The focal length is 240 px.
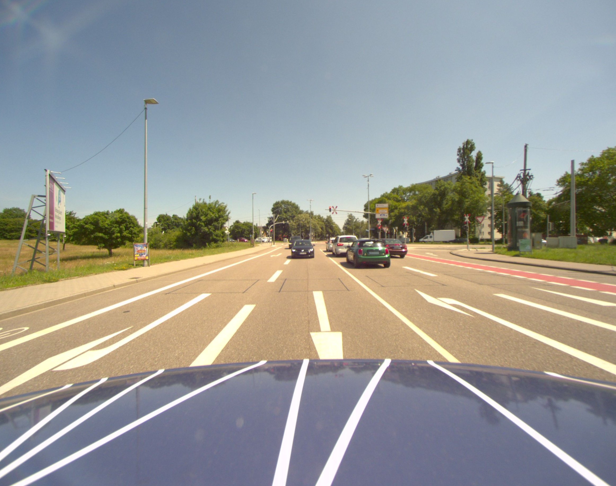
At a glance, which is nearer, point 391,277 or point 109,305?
point 109,305

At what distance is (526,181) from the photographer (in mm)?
24605

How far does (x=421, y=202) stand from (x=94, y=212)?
6916cm

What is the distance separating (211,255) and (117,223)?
21846 millimetres

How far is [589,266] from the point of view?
12695mm

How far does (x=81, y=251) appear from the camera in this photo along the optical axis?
42.7 m

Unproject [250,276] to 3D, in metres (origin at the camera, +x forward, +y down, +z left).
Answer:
(10.52, 1.47, 2.51)

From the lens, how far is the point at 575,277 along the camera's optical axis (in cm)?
1009

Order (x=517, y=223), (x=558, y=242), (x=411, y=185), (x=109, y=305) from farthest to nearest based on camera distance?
(x=411, y=185)
(x=558, y=242)
(x=517, y=223)
(x=109, y=305)

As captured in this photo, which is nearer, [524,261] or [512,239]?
[524,261]

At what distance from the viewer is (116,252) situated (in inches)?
1505

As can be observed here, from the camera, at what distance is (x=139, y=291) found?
7875 millimetres

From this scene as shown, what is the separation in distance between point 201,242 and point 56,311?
4781 cm

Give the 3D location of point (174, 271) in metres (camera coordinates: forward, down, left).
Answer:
(11.97, 1.40, 6.63)

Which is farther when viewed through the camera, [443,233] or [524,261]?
[443,233]

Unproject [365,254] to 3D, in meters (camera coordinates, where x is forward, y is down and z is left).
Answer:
(11.51, 0.53, -2.73)

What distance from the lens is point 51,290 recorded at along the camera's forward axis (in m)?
7.41

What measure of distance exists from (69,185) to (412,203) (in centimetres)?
6566

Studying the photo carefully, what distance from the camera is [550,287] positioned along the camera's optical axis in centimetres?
781

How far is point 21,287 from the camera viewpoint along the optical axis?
296 inches

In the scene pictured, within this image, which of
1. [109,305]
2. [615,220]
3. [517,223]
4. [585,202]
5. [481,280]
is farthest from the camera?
[585,202]

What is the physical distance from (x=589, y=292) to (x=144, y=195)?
17946 millimetres

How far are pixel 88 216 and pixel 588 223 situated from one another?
97.9m
